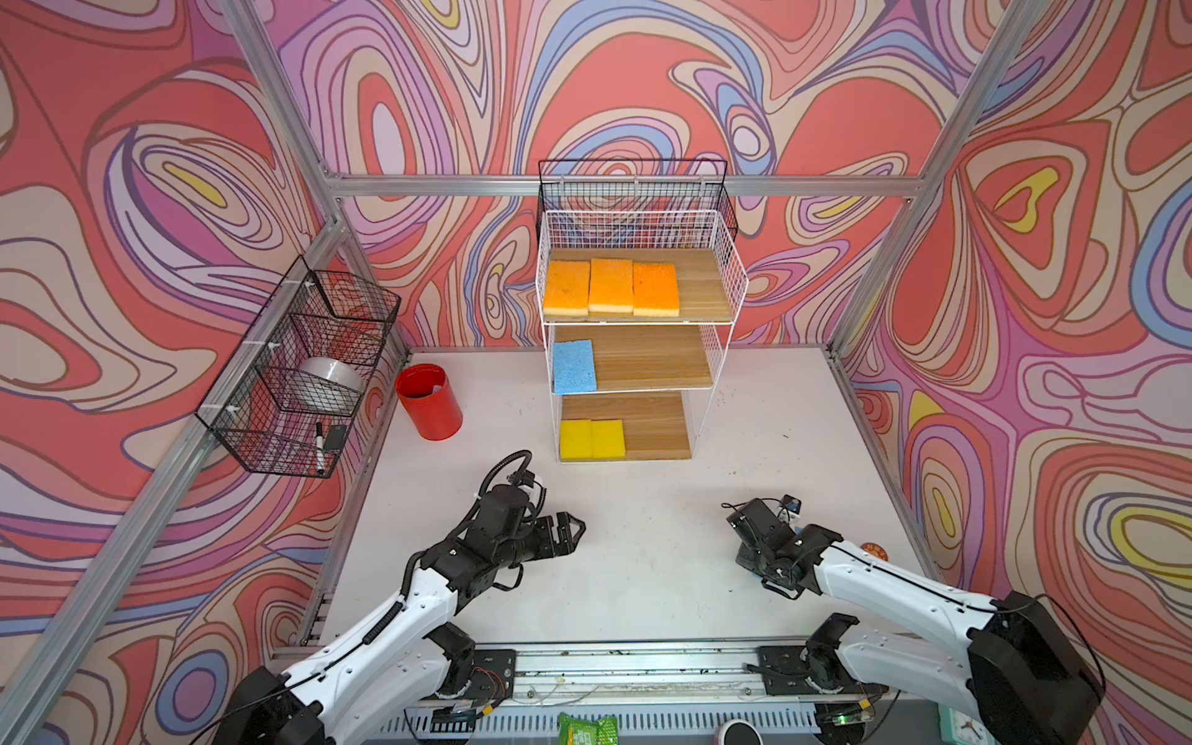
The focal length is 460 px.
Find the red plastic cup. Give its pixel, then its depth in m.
(436, 415), 1.032 m
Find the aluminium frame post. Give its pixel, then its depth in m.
(1013, 29), 0.733 m
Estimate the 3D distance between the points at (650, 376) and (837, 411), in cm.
57.1
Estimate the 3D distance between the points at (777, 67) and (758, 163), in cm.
16.2
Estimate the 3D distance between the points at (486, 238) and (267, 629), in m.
0.844
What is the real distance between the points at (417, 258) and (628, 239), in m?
0.495
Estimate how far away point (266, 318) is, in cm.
74.9
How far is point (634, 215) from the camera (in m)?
1.003
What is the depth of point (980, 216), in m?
0.813
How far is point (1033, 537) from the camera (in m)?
0.705
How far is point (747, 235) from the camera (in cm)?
104.6
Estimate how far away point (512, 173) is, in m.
0.933
